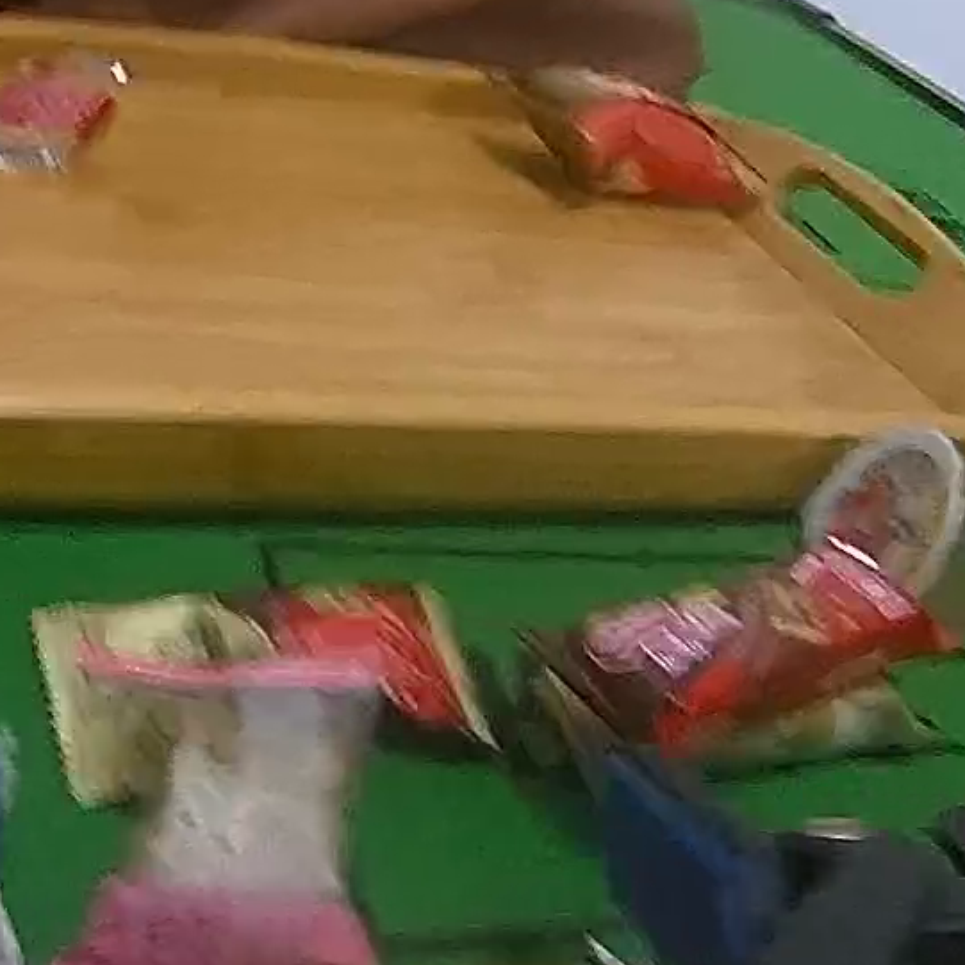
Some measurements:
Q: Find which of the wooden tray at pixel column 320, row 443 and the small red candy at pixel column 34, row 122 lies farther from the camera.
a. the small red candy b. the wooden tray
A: a.
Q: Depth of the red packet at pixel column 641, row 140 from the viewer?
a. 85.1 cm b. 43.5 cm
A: b.
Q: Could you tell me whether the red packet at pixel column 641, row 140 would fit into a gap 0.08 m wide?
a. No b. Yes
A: b.
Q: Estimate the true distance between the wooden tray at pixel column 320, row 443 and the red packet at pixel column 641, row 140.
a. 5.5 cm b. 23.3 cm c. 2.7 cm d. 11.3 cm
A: b.
